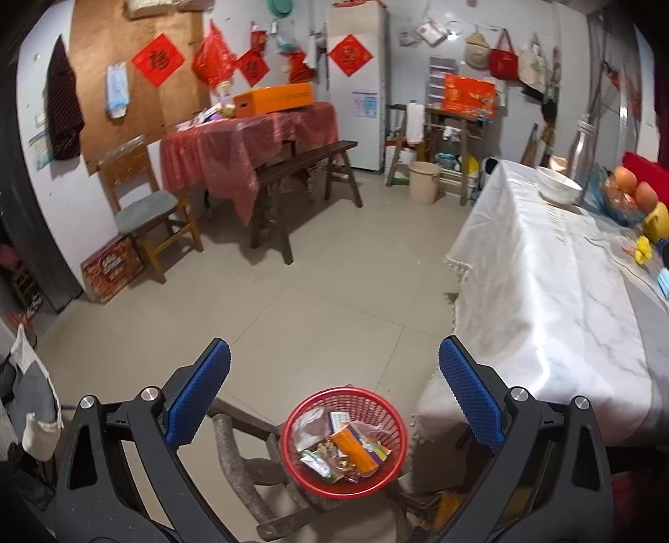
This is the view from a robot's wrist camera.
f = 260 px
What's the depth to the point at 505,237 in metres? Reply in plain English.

Maybe 0.40 m.

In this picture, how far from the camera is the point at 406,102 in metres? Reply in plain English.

I'd estimate 2.09 m.

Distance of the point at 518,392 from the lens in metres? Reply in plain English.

About 0.06 m.

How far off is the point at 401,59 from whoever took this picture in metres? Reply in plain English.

I'd estimate 1.82 m.

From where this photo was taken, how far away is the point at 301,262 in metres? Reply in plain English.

1.41 m or so.

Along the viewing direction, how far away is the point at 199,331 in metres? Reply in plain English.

1.05 m, roughly.

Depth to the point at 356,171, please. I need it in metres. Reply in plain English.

It's roughly 2.49 m from the lens.

